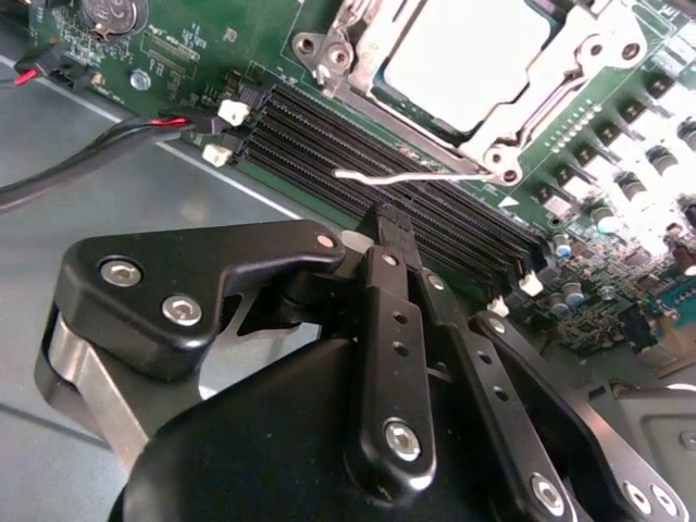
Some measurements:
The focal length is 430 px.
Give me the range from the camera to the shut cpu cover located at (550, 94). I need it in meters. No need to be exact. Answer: It's 0.15 m away.
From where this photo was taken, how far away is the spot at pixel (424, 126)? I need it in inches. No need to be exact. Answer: It's roughly 6 in from the lens.
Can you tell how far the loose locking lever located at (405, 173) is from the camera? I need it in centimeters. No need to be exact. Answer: Estimated at 18 cm.
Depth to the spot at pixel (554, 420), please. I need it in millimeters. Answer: Roughly 97 mm.
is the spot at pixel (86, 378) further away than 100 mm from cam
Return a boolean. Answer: False
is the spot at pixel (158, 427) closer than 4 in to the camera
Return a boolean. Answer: True
